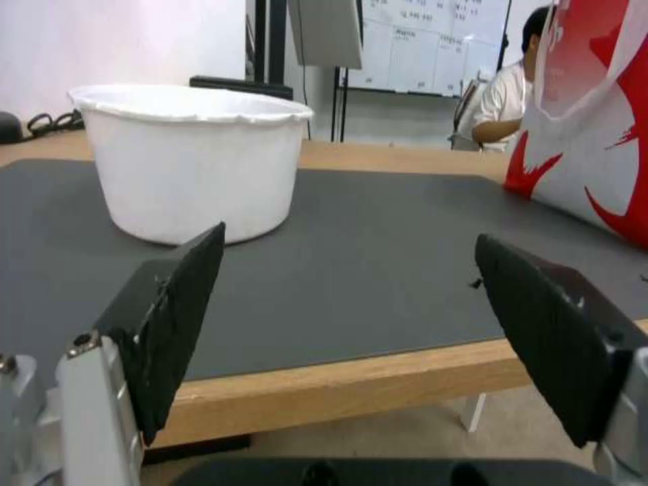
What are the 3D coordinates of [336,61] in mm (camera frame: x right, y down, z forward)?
(77, -780, 1867)

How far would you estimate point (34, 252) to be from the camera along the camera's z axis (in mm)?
278

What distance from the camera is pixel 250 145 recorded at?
29.7cm

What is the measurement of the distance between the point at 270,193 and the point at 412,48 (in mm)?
2886

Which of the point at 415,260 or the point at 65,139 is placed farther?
the point at 65,139

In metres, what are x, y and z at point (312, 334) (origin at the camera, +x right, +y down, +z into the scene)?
(-0.008, 0.050, 0.238)

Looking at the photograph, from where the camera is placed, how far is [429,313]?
27.4 centimetres

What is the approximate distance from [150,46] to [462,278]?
0.724m

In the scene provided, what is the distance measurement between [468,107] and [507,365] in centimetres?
228.2

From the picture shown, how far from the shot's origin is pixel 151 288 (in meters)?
0.089

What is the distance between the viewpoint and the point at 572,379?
8.3 cm

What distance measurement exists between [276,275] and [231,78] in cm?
58.5

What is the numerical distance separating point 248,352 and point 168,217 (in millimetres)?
143

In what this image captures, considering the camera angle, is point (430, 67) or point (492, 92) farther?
point (430, 67)

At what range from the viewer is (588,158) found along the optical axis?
45.0 cm

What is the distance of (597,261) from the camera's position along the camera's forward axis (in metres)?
0.394

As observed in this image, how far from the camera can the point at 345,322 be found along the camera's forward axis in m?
0.252

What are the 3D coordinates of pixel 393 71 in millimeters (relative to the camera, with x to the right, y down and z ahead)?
(613, -1114, 2820)

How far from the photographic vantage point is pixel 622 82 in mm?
389

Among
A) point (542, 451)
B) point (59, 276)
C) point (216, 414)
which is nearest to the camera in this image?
point (216, 414)

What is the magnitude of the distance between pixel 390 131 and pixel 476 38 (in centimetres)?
96.6

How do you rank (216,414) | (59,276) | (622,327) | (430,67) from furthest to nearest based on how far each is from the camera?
(430,67) > (59,276) > (216,414) > (622,327)

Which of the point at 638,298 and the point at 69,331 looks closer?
the point at 69,331
